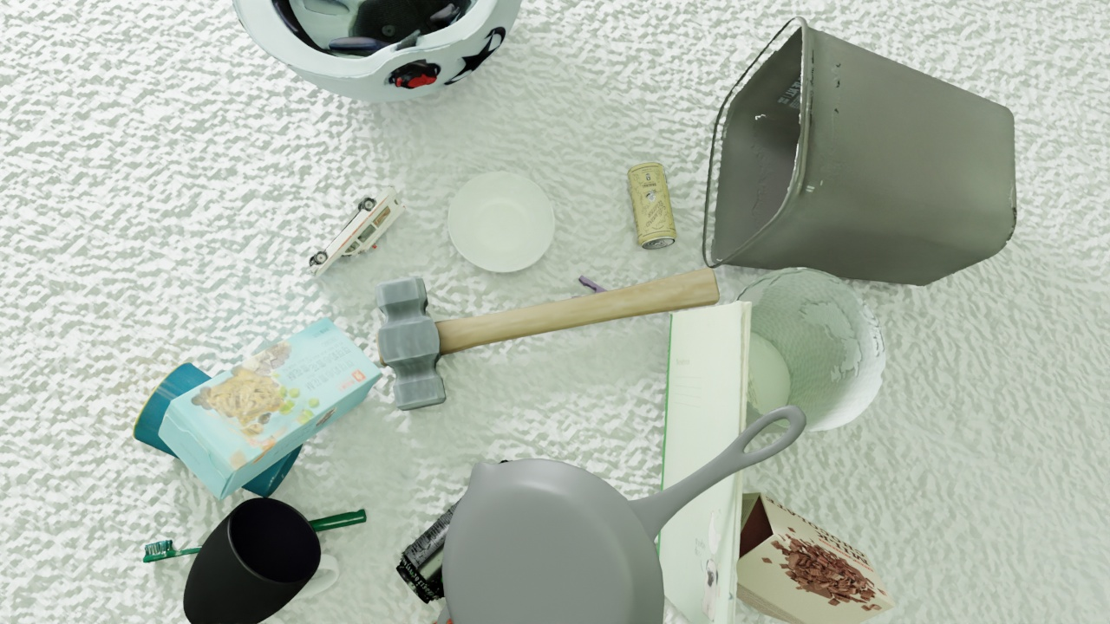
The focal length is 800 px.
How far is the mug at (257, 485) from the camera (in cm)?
69.0
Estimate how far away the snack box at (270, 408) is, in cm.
66.6
